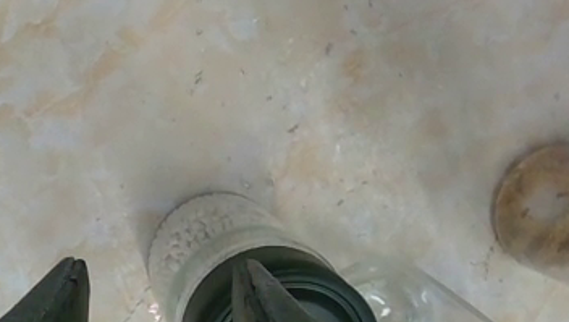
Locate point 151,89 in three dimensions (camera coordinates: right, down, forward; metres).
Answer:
(-0.059, -0.031, 0.304)

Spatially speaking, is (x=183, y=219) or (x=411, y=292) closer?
(x=183, y=219)

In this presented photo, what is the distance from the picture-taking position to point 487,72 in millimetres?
352

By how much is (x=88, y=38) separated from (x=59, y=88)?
25 mm

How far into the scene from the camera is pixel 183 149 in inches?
12.30

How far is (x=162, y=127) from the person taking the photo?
12.12 inches

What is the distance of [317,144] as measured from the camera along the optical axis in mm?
332

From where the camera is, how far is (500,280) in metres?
0.374

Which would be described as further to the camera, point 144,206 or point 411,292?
point 411,292

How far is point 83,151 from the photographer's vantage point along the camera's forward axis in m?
0.298

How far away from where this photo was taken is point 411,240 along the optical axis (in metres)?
0.355

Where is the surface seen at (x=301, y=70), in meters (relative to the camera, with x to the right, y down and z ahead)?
(0.006, -0.041, 0.323)

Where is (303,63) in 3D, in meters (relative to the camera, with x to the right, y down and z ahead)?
(0.007, -0.044, 0.323)

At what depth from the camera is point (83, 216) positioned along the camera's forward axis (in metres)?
0.303

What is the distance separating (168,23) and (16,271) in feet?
0.423

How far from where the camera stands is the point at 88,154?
0.299 meters

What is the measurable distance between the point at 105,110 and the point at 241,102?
0.200 ft

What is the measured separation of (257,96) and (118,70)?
6.4 cm

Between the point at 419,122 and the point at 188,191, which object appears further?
the point at 419,122

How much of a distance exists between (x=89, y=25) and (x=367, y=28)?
12.5 centimetres

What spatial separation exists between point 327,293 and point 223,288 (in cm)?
3.2
